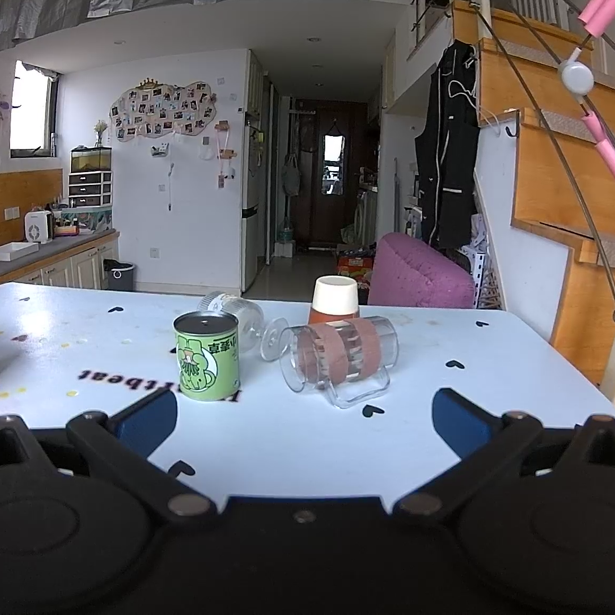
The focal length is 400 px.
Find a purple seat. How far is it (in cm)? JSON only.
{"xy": [412, 274], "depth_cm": 109.2}
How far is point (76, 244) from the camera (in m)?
2.35
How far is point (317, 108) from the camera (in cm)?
440.1
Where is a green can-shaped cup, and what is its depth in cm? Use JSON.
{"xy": [206, 336], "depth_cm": 40.0}
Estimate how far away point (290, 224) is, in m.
4.64
